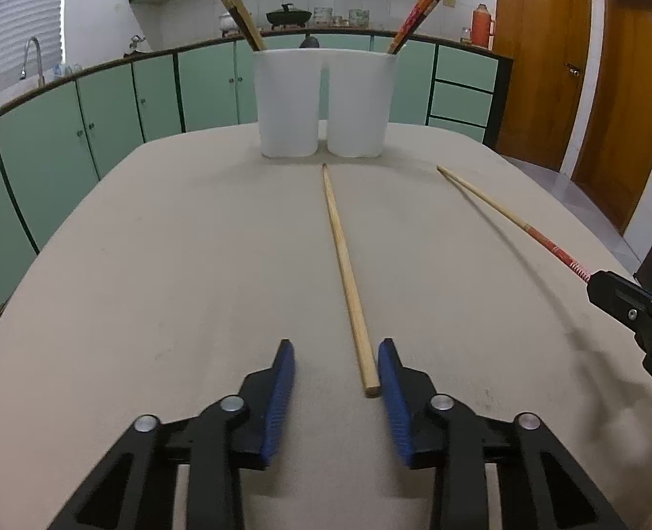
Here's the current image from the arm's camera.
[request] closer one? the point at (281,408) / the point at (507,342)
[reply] The point at (281,408).
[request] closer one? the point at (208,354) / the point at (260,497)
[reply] The point at (260,497).
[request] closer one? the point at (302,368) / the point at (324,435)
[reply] The point at (324,435).
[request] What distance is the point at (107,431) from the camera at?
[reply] 9.1 cm.
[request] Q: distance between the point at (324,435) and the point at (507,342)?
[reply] 10.5 cm.
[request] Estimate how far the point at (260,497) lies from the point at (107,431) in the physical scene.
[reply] 7.7 cm.
